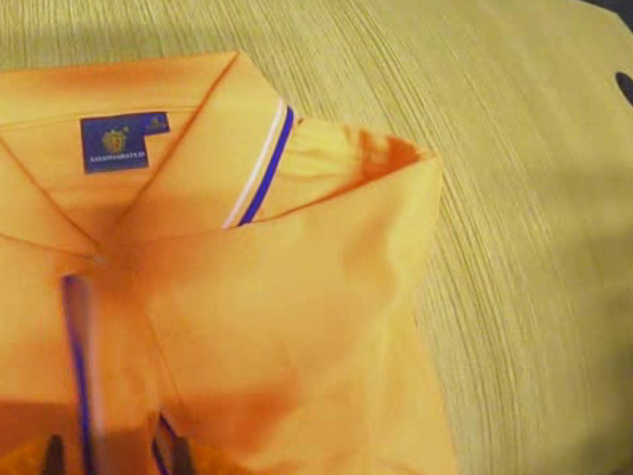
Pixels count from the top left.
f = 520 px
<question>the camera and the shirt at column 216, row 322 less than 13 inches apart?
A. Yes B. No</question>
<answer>A. Yes</answer>
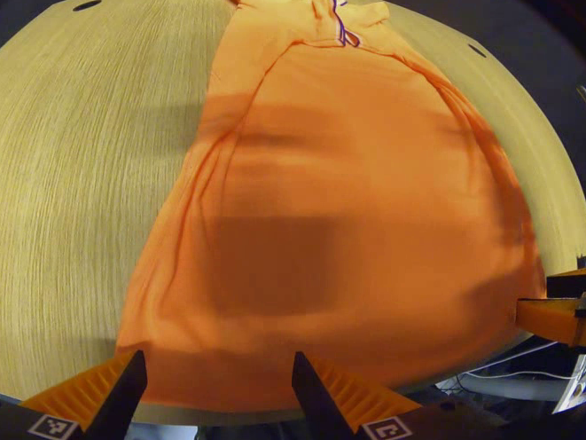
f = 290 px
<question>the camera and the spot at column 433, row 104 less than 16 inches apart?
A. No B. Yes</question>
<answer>B. Yes</answer>
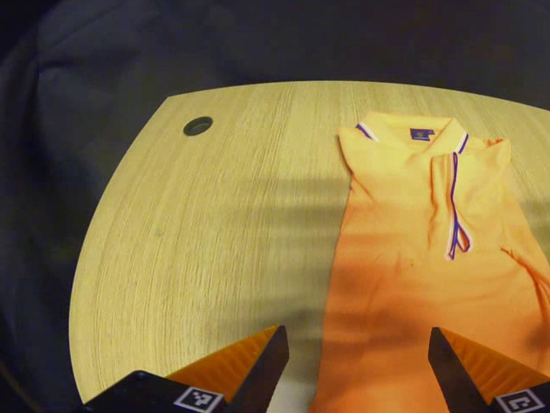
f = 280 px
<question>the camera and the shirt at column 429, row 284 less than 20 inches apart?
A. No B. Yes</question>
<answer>B. Yes</answer>
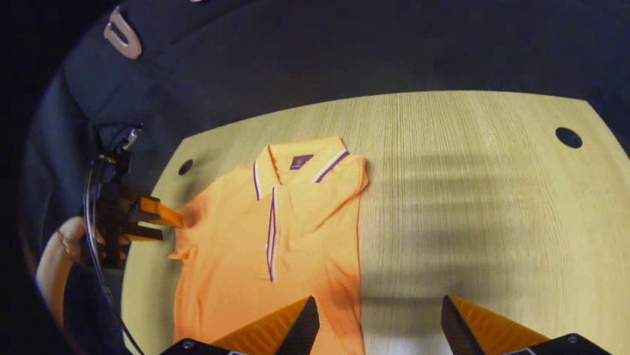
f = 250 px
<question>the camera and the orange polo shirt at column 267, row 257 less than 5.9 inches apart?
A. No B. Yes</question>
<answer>A. No</answer>
